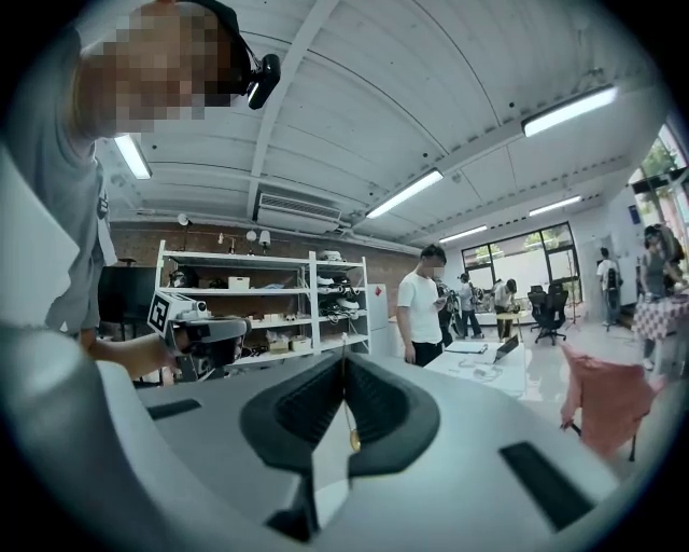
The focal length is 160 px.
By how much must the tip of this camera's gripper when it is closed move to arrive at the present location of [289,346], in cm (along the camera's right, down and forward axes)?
(-75.4, 91.7, 191.0)

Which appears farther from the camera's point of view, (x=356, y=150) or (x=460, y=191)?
(x=460, y=191)

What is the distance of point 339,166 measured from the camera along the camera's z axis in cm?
178.9

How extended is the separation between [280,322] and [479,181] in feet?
11.736

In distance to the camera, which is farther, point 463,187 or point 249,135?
point 463,187

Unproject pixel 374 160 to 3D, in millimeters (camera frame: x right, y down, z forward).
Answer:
(341, -1373, 1704)

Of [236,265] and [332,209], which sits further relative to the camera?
[332,209]

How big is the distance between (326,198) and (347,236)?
972mm

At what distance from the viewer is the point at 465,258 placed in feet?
14.827

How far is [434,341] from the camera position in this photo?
121.8 cm

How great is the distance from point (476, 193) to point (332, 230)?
272.2 centimetres

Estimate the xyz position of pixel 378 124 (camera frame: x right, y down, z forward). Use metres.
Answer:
(0.317, -1.455, 1.232)

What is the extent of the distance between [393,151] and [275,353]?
9.262ft

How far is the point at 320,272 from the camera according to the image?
275.2 cm

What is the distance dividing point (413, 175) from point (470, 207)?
1.790 meters

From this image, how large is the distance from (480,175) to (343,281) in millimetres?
2716

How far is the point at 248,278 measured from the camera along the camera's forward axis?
181.8 cm

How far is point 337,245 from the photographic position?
130.51 inches

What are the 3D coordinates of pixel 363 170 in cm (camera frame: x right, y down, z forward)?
(22.7, -133.4, 188.3)

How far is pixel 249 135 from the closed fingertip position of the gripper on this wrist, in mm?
2022

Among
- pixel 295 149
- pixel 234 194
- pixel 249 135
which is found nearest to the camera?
pixel 249 135

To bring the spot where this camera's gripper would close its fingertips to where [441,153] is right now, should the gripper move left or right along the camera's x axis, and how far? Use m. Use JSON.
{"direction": "right", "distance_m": 1.172}

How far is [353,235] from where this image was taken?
308.6 cm

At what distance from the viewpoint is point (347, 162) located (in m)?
1.724

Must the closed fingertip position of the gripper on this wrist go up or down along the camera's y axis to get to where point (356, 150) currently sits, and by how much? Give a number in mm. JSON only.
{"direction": "up", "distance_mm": 1434}

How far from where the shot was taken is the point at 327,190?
2.232 m

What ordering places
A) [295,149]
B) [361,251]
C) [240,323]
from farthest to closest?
[361,251]
[295,149]
[240,323]
